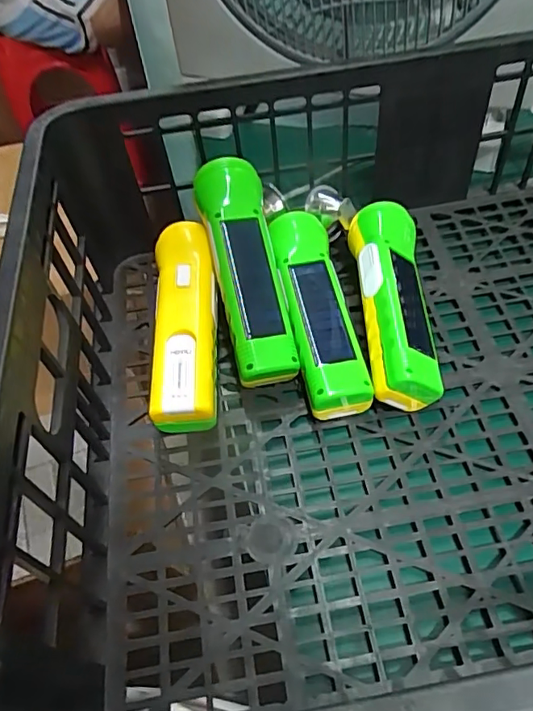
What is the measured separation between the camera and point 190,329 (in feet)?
1.19

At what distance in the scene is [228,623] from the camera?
27.2cm

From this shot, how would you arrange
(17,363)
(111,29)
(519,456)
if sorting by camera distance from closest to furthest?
(17,363) → (519,456) → (111,29)

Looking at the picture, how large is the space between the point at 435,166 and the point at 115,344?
32.1 centimetres

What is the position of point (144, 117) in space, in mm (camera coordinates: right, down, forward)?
(-89, -173, 401)

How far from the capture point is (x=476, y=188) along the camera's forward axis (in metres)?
0.50

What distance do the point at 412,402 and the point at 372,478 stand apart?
59mm

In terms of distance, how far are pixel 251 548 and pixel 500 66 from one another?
388 mm

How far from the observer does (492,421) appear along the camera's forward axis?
34.5cm

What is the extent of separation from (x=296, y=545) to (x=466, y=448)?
0.13 m

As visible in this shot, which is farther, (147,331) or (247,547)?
(147,331)

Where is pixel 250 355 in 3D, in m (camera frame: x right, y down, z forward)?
(-0.010, 0.001, 0.351)

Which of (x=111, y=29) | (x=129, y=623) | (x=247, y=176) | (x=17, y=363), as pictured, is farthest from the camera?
(x=111, y=29)

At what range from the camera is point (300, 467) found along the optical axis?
0.34m

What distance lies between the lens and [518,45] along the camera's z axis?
39.3cm

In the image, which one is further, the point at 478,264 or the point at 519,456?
the point at 478,264

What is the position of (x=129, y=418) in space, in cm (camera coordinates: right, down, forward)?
(-9.6, 4.6, 36.5)

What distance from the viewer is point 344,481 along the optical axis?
0.33m

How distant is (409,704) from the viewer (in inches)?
5.45

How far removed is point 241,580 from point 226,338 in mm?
186

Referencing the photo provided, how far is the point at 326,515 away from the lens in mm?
310

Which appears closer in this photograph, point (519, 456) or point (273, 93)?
point (519, 456)

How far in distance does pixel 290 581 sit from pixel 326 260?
0.760 ft
